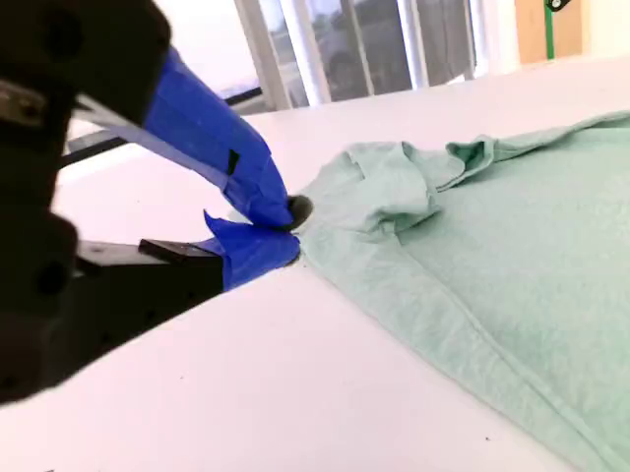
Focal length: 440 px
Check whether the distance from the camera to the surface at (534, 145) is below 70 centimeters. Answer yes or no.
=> Yes
